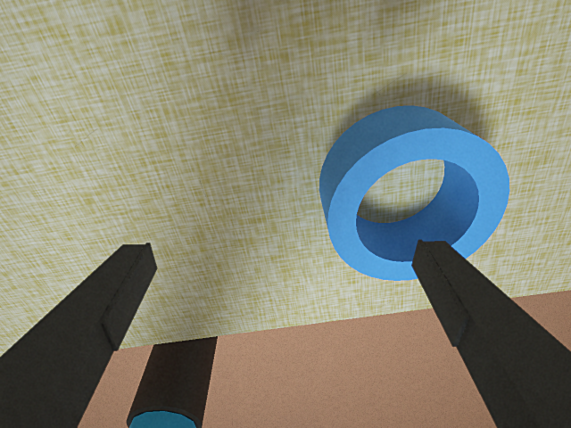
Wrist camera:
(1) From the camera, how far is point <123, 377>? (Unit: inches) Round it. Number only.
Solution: 61
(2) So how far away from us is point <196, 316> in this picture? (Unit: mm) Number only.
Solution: 317
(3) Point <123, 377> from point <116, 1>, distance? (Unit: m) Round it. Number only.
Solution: 1.79
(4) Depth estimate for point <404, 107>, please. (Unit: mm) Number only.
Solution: 211
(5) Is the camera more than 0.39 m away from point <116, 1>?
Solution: No.
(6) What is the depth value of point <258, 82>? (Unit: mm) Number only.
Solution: 204
